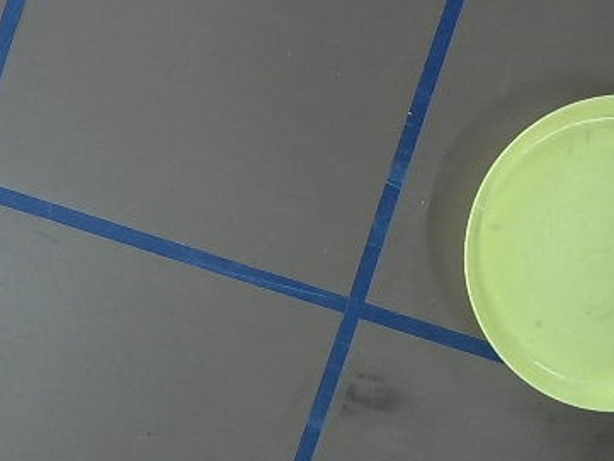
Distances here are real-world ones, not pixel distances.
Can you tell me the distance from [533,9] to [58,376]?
35.3cm

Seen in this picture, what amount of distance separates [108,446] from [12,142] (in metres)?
0.188

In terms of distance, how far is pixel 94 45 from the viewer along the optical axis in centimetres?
44.5

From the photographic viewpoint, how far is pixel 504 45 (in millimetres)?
466

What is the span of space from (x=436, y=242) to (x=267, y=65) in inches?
5.68

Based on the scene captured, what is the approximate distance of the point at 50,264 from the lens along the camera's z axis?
454 mm

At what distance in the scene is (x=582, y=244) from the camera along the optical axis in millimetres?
477

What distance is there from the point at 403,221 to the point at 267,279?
88mm

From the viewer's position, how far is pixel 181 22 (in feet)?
1.471

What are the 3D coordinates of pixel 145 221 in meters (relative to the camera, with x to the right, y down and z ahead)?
(-0.095, -0.005, 0.457)

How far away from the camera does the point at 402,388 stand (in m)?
0.479

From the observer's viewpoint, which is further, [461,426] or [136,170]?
[461,426]

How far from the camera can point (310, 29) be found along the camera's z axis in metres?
0.455

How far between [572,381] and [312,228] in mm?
180

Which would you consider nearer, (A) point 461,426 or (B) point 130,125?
(B) point 130,125

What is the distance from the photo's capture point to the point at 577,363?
18.97 inches

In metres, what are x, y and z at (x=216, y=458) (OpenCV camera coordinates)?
(-0.054, 0.136, 0.473)

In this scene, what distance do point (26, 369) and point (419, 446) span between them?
0.239m

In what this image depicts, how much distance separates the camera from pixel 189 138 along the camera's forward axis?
455 millimetres

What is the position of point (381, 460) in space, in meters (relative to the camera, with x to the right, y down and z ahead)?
(0.045, 0.138, 0.482)
